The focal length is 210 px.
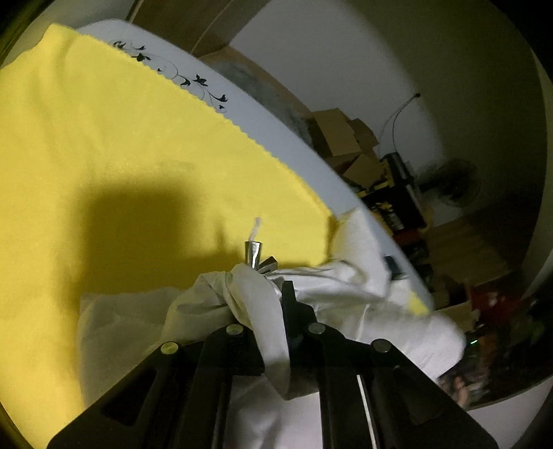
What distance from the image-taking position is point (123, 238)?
13.0cm

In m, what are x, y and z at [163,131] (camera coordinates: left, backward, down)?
(0.106, -0.175, -0.099)

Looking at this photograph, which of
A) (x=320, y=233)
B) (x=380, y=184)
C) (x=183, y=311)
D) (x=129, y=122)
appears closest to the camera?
(x=183, y=311)

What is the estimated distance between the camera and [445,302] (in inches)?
54.08

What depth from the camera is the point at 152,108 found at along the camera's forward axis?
17.2 centimetres

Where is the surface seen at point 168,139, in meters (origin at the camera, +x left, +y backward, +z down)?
(0.100, -0.177, -0.089)

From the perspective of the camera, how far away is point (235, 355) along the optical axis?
74 millimetres

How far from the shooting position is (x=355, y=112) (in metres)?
1.31

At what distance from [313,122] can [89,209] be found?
1.38 metres

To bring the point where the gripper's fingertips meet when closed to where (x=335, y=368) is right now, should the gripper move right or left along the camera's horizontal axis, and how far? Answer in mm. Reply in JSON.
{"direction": "right", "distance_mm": 22}

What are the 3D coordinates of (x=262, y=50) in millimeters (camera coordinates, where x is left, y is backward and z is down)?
(60, -1097, -1267)

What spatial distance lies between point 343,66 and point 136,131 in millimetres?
1506

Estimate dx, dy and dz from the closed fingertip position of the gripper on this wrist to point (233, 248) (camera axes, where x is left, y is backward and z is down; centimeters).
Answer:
(3.3, -6.1, -1.9)

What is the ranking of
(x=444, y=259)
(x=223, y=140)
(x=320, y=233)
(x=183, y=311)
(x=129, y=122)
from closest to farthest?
(x=183, y=311) < (x=129, y=122) < (x=223, y=140) < (x=320, y=233) < (x=444, y=259)

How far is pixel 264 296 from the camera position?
9.2cm

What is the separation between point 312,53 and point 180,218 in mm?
1524

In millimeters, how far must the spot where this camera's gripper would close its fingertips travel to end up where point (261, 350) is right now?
58

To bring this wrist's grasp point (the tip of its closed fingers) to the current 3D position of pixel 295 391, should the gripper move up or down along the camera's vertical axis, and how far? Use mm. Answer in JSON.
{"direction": "down", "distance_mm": 31}

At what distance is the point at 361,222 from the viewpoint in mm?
265

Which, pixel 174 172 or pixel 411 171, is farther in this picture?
pixel 411 171

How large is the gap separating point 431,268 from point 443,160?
1022mm

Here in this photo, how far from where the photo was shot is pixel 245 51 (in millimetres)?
1123

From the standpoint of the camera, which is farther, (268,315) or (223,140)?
(223,140)

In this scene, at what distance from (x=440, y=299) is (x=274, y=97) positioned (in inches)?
83.87

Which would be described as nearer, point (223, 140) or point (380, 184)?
point (223, 140)

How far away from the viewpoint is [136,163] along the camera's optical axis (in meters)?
0.15

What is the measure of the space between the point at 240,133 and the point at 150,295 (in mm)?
211
